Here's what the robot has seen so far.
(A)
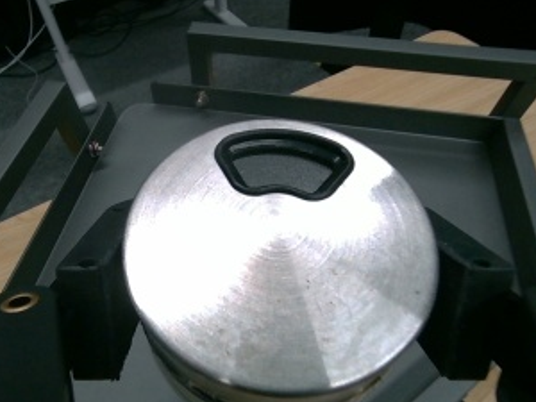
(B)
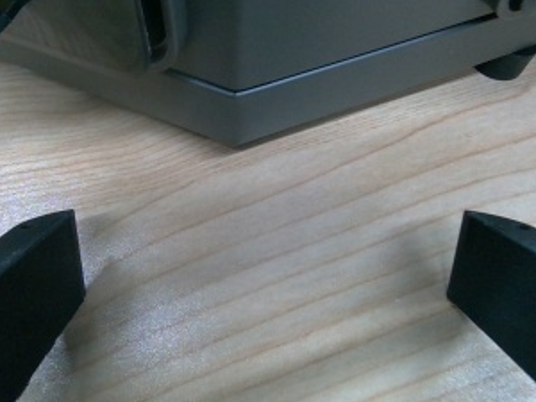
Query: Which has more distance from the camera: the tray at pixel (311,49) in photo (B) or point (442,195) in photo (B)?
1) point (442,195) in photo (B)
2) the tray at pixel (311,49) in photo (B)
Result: 1)
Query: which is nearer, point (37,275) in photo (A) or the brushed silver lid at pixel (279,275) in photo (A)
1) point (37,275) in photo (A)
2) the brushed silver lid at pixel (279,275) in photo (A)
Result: 2)
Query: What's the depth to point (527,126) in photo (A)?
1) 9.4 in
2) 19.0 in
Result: 2)
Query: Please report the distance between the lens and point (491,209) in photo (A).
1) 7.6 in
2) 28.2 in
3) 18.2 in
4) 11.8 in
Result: 4)
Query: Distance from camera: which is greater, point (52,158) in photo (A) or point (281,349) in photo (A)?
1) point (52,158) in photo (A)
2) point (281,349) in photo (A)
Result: 1)
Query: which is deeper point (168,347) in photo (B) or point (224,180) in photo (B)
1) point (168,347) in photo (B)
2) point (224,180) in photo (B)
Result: 2)
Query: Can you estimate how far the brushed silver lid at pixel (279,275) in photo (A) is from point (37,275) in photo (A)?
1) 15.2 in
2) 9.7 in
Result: 2)
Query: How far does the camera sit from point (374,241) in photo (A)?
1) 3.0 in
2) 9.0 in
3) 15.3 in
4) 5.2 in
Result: 1)
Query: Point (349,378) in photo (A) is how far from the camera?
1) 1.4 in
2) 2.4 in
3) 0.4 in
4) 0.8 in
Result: 2)
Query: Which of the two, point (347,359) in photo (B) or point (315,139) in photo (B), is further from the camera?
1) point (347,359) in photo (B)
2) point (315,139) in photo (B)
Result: 2)
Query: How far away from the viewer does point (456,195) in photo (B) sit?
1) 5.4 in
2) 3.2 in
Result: 1)
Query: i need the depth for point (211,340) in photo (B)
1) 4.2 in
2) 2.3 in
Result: 1)
